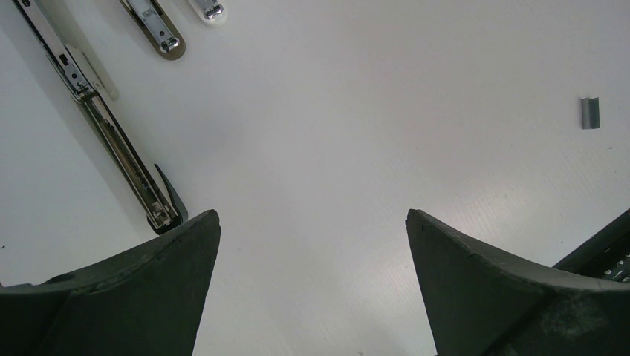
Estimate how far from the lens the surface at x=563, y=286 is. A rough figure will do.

6 cm

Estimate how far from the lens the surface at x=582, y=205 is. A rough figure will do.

35 cm

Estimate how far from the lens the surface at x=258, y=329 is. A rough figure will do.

31 cm

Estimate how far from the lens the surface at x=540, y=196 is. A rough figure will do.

34 cm

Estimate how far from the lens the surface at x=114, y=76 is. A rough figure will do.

30 cm

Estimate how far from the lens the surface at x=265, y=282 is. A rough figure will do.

31 cm

